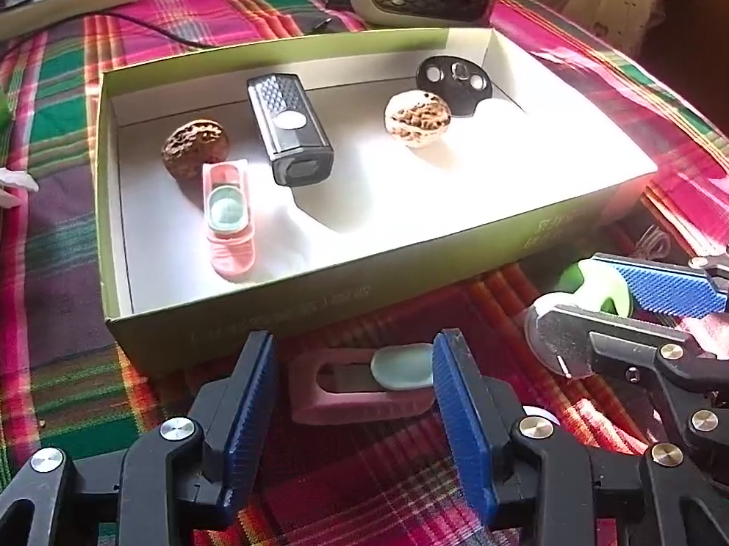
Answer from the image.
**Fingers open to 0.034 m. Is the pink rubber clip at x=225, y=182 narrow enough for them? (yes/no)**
Yes

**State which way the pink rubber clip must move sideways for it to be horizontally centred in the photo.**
right

